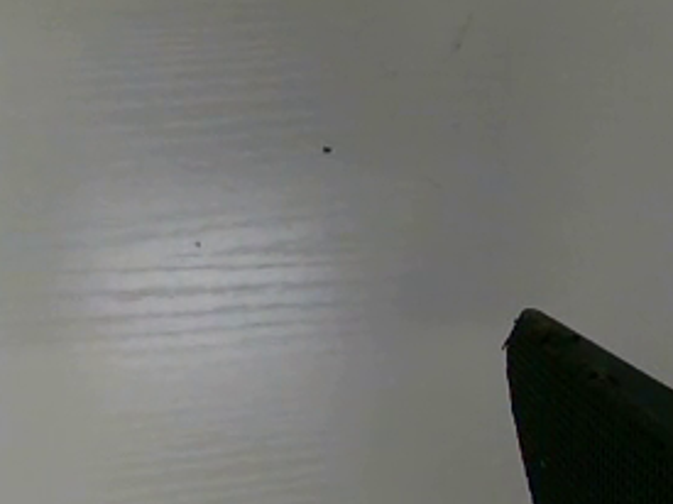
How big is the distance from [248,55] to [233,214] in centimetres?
4.3

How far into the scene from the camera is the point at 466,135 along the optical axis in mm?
270

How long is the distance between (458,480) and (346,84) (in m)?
0.14

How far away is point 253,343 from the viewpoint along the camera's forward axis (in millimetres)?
273

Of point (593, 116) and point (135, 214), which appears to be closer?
point (135, 214)

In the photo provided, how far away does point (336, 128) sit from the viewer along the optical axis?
0.26 m

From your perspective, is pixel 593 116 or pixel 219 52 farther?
pixel 593 116

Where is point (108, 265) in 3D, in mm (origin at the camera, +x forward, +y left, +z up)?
(249, 60, -3)

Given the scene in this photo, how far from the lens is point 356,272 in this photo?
27.5 centimetres

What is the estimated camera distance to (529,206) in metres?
0.29

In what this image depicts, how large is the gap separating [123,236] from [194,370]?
46 millimetres

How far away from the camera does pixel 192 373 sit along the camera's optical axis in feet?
0.89

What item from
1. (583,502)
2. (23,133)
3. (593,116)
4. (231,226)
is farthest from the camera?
(593,116)

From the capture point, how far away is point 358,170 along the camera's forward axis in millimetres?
263

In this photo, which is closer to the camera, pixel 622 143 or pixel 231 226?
pixel 231 226

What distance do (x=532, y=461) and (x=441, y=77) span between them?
0.14 meters

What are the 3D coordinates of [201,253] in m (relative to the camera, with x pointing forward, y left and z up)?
(0.257, 0.036, 0.000)

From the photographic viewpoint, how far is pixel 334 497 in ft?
1.00

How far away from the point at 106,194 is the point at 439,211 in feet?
0.31

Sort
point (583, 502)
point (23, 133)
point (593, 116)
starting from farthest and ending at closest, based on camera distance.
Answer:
point (593, 116) → point (23, 133) → point (583, 502)

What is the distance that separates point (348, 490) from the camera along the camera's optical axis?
30.4 cm

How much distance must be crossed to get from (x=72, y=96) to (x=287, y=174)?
6.1 centimetres

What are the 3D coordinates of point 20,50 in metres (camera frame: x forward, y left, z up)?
(0.221, 0.075, 0.048)
